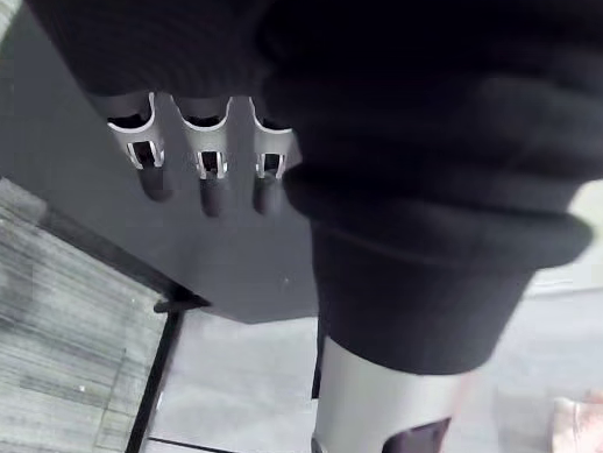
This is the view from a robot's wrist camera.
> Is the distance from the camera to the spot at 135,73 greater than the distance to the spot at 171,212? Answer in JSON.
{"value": false}
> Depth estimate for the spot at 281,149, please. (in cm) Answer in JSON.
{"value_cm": 14.8}
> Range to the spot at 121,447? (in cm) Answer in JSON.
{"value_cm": 71.8}
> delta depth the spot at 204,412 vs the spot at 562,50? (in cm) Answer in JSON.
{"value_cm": 64.2}
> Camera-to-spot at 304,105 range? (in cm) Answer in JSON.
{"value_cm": 5.7}
